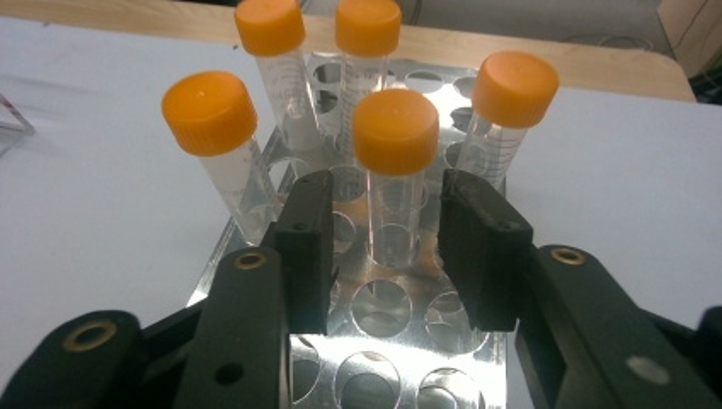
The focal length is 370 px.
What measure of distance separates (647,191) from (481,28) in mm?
1626

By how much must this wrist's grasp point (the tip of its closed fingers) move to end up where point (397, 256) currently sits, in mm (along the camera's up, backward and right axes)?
(-10, -5, 3)

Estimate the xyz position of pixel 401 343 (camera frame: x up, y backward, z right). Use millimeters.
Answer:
(-41, -110, 12)

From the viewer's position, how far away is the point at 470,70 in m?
0.19

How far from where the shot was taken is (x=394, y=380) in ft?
0.34

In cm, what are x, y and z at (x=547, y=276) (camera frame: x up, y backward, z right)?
(-1.3, -6.6, 3.4)

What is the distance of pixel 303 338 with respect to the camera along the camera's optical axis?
11.2 centimetres

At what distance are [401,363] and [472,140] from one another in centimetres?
6.8

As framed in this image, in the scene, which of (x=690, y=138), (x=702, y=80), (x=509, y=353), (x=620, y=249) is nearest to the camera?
(x=509, y=353)

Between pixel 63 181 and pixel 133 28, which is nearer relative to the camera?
pixel 63 181

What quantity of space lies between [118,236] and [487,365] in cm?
21.5

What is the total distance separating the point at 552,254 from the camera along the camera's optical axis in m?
0.07

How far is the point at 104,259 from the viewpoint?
21.0 centimetres

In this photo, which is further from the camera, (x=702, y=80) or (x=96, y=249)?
(x=702, y=80)

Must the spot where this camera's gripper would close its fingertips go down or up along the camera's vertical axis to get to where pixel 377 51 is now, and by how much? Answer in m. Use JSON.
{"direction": "up", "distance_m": 0.054}

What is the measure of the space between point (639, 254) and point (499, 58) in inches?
7.07

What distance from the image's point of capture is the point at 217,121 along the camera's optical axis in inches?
3.36

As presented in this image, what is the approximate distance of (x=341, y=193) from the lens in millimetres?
143

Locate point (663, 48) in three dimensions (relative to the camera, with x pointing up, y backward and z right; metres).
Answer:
(0.646, -1.526, 1.257)

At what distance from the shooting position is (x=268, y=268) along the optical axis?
0.07 m

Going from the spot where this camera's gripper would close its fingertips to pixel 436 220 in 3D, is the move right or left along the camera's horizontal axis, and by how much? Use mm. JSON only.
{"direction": "right", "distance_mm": 19}

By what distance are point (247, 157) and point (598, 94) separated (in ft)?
0.98

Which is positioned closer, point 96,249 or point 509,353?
point 509,353

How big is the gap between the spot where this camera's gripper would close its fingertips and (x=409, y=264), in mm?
19

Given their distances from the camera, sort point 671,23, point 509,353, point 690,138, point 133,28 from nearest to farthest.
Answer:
1. point 509,353
2. point 690,138
3. point 133,28
4. point 671,23

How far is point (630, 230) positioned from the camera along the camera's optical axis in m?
0.22

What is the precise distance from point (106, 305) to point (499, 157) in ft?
0.67
